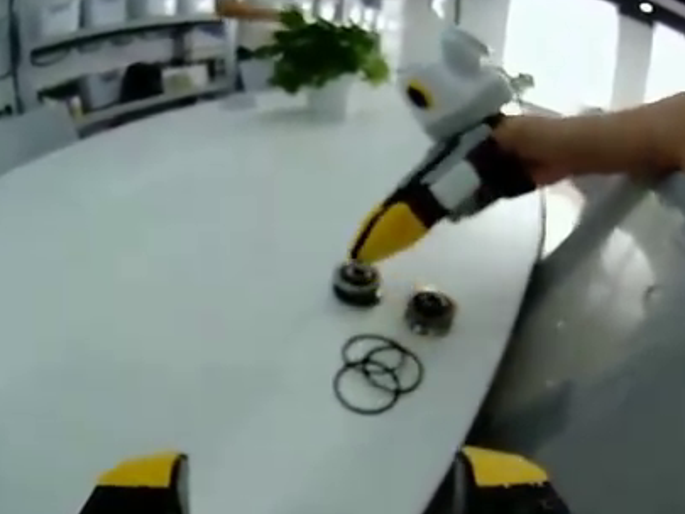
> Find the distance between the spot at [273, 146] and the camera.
I'd say 678 mm.
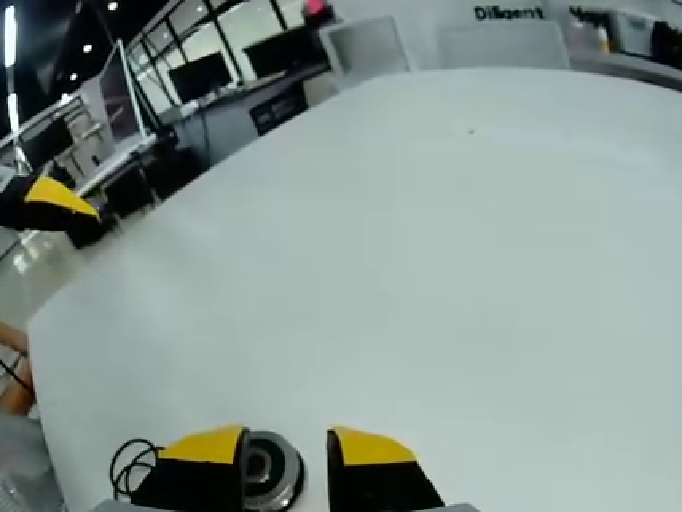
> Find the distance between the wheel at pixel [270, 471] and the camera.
I'd say 128 mm.
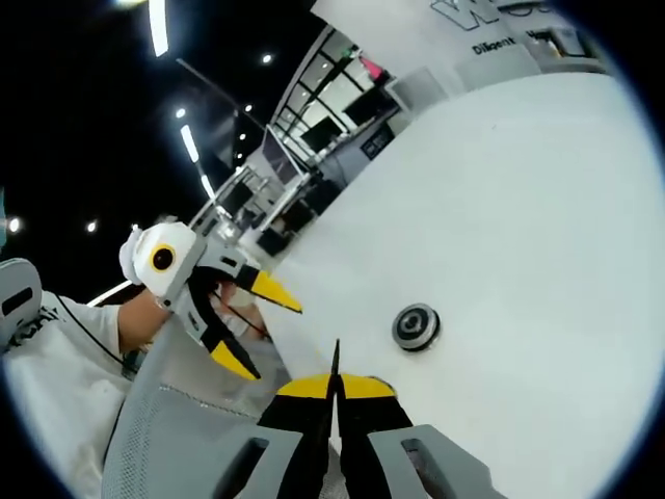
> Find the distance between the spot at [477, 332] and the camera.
I'd say 144 mm.
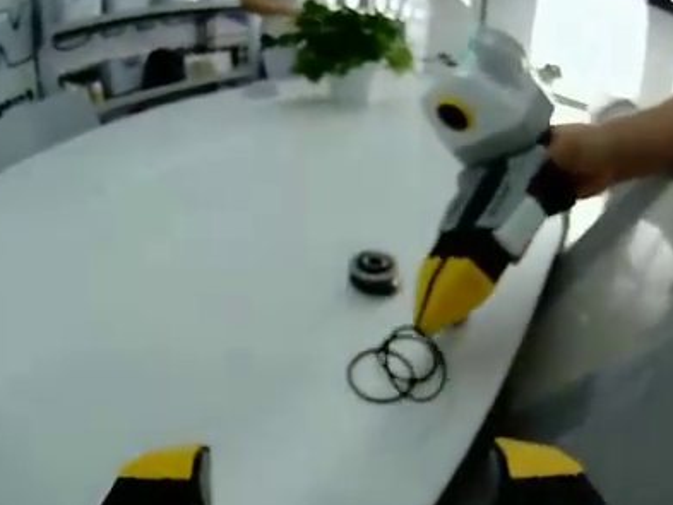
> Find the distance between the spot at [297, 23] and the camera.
I'd say 842 mm.
